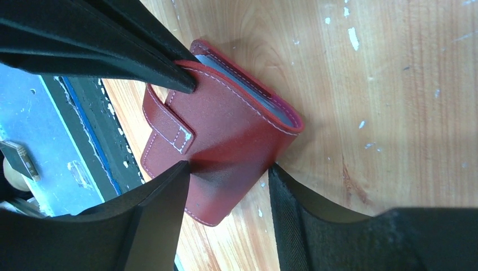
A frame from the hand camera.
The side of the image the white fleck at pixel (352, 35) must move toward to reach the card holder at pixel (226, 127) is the left.
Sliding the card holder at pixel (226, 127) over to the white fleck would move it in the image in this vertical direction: up.
